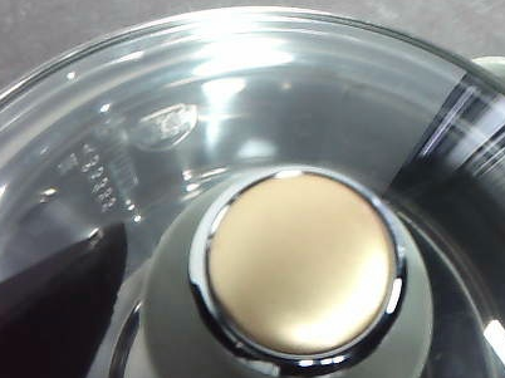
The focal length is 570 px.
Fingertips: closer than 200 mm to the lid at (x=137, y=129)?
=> Yes
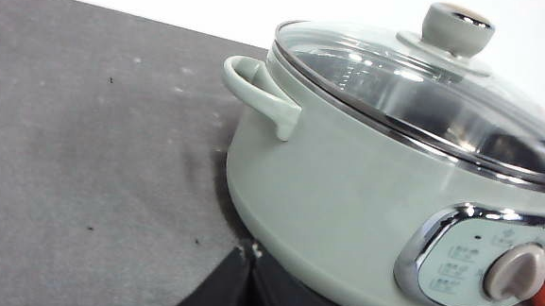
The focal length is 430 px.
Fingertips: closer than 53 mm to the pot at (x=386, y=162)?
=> No
